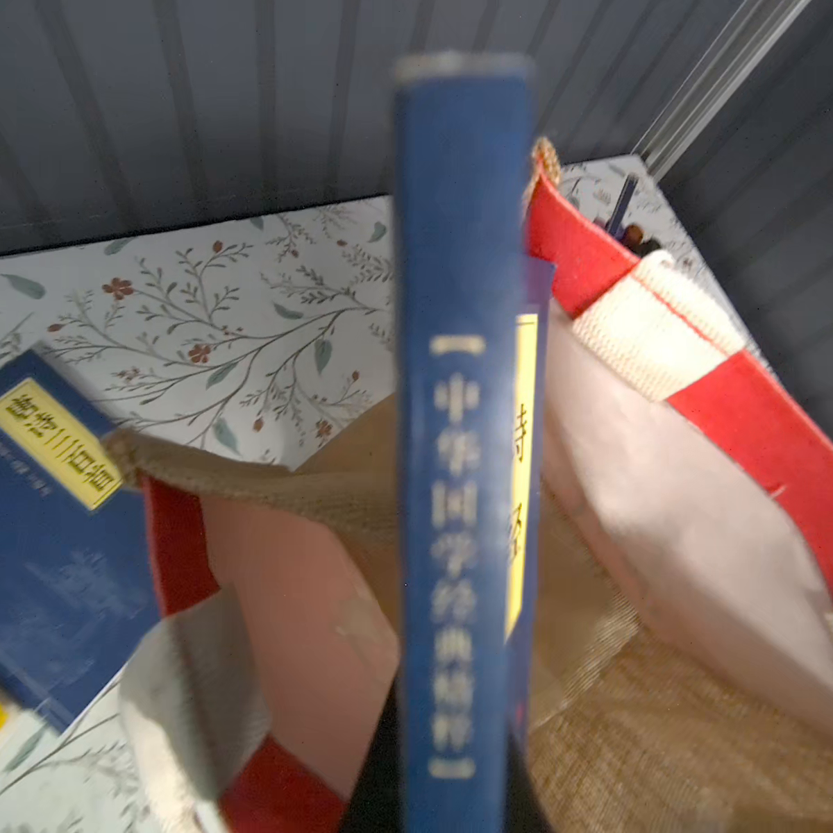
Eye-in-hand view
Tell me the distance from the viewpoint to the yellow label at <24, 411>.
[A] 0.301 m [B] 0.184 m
A
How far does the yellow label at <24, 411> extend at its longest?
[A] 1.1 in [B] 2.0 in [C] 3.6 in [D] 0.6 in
C
